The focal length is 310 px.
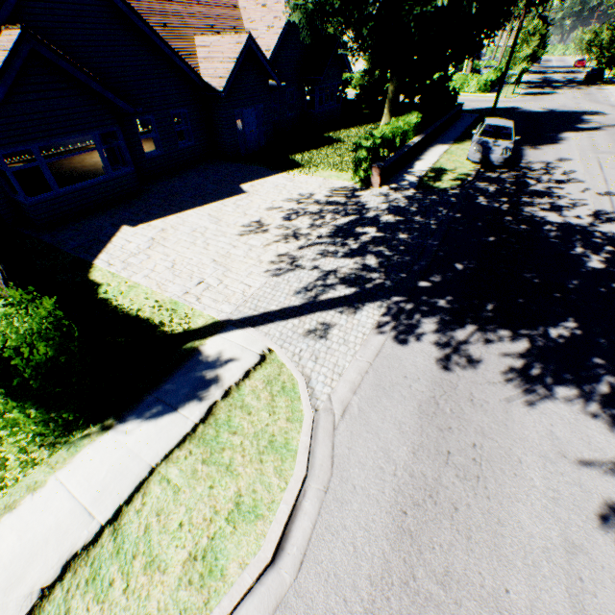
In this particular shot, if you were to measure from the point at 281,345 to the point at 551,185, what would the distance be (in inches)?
572

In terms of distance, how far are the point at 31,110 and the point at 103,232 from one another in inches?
159

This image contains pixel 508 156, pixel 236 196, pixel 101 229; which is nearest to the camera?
pixel 101 229

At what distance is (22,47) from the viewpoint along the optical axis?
28.6ft

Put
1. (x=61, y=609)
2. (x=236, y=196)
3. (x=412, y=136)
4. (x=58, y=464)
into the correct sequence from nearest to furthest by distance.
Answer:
(x=61, y=609) < (x=58, y=464) < (x=236, y=196) < (x=412, y=136)

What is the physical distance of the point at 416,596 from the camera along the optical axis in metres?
3.55

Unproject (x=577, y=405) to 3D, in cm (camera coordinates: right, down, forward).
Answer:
(468, 169, 534)

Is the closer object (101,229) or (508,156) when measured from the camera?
(101,229)

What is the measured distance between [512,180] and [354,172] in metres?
7.40

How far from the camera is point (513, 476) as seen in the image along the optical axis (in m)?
4.48

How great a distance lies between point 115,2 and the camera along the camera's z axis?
36.9ft

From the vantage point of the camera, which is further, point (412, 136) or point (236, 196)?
point (412, 136)

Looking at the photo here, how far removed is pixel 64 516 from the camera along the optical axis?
13.5ft

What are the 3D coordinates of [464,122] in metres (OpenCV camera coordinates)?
(12.16, -14.32, 23.80)

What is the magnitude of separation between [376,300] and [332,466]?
13.6ft

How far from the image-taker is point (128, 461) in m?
4.66

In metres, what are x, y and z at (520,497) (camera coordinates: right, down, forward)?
(2.96, 2.64, 4.27)

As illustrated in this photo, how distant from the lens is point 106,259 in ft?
30.6

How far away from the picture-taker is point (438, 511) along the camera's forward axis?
13.6ft

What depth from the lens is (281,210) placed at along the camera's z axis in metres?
11.9

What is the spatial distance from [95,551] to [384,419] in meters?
4.33

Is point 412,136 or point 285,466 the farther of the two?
point 412,136

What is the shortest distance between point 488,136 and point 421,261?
11428 millimetres
